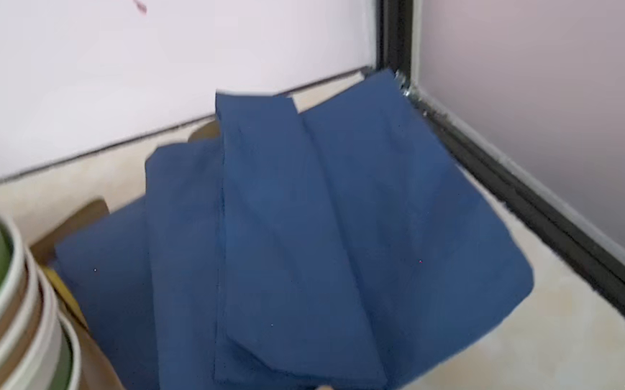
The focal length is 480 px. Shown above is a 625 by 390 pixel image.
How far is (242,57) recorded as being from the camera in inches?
21.08

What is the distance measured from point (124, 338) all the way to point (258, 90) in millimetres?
366

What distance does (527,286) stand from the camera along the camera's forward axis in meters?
0.26

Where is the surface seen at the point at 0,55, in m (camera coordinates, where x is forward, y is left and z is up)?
(0.436, 0.320, 0.133)

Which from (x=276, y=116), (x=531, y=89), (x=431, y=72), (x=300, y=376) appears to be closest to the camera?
(x=300, y=376)

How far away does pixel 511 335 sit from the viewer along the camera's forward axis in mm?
305

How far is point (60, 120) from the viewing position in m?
0.49

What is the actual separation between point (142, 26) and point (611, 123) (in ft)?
1.35

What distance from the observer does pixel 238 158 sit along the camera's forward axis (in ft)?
1.03

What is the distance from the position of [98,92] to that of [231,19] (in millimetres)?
165

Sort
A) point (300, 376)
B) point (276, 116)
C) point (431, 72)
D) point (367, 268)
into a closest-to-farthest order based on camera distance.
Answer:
point (300, 376) < point (367, 268) < point (276, 116) < point (431, 72)

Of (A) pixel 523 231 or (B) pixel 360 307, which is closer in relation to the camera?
(B) pixel 360 307

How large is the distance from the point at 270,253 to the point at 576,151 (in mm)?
264

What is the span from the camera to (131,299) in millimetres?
263

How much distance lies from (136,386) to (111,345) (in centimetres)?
3.0

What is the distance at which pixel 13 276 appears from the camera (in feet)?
0.49

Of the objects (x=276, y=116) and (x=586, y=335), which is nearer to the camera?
(x=586, y=335)

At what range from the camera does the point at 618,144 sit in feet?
1.22

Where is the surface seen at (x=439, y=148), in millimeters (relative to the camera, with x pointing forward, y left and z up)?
(305, -71, 27)

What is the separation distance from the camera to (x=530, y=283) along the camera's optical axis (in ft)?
0.86

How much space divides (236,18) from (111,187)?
8.74 inches

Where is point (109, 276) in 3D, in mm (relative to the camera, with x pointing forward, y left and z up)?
(277, 123, -46)

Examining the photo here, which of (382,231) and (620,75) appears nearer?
(382,231)
